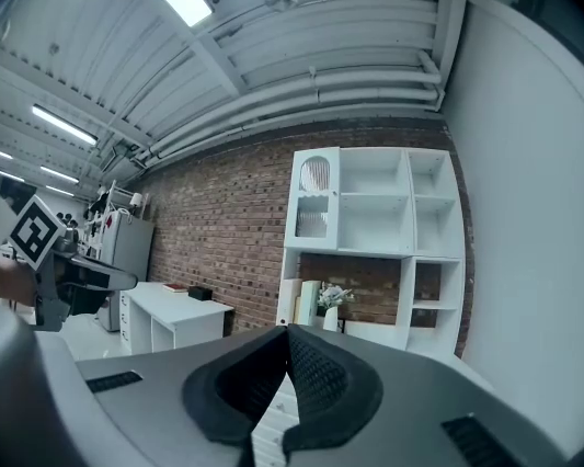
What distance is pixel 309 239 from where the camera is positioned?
2.967ft

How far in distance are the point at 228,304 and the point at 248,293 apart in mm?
236

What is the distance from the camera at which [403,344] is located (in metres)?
0.647

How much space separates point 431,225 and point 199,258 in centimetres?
198.3

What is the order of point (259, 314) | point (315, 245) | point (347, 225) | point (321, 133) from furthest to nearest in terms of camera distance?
point (321, 133), point (259, 314), point (347, 225), point (315, 245)

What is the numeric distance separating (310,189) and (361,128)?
916 mm

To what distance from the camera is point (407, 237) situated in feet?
2.666

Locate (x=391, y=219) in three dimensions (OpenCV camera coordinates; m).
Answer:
(0.669, -0.097, 1.020)

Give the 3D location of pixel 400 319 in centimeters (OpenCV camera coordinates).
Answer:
(62.7, 48.7, 78.5)

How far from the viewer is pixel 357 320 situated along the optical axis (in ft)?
3.272

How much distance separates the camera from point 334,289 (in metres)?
0.831

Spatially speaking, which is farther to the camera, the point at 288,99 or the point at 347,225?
the point at 288,99

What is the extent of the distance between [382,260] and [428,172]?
0.713 metres

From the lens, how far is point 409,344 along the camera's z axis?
690 mm

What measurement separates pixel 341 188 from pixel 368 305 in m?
0.787

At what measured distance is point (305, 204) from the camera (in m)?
0.977

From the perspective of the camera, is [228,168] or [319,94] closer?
[319,94]

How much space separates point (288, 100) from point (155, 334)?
217.3cm

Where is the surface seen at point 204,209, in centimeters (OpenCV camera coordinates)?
(-95.4, -26.4, 168.0)

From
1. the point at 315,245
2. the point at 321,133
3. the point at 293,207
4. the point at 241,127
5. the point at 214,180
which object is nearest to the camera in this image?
the point at 315,245

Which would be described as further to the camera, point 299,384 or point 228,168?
point 228,168

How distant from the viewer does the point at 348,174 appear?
117.7 cm

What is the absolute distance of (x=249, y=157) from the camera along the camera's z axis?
164.1 cm
